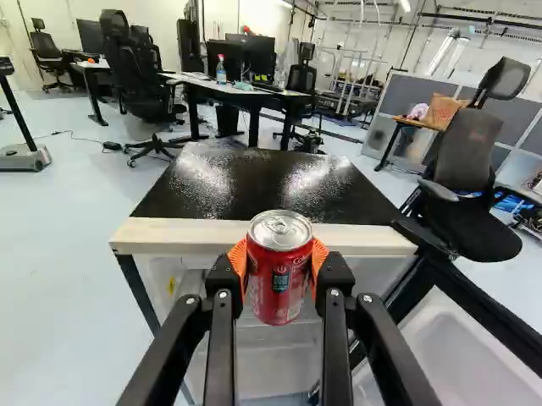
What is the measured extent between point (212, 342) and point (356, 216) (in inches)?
12.43

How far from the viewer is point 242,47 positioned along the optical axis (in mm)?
1878

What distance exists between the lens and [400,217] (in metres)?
0.357

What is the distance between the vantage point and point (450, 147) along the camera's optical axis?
111.5cm

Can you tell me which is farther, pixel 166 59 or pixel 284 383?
pixel 166 59

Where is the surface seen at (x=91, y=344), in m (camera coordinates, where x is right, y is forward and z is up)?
(-0.730, 0.763, -0.518)

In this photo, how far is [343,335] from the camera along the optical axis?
10.1 centimetres

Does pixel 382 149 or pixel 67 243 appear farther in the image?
pixel 382 149

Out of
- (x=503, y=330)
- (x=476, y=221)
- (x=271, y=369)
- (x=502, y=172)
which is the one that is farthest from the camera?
(x=502, y=172)

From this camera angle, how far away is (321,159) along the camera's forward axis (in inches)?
22.89

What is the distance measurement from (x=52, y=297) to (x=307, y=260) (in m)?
1.322

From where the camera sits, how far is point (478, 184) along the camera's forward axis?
120.5cm

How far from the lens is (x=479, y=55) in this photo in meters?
5.390

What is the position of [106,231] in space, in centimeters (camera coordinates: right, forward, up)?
(-108.4, 125.5, -11.9)

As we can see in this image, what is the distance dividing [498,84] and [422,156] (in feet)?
7.289

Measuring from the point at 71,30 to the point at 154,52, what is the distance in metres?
3.888

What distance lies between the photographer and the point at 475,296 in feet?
0.845

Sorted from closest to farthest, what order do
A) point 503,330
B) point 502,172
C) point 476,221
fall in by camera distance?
point 503,330 < point 476,221 < point 502,172

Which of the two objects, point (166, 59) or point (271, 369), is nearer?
point (271, 369)

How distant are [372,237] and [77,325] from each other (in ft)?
3.864

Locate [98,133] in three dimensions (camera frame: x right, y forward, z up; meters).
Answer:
(-2.369, 2.604, 1.047)

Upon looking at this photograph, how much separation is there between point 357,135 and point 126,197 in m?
4.424

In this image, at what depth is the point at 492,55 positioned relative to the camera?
522.8 centimetres
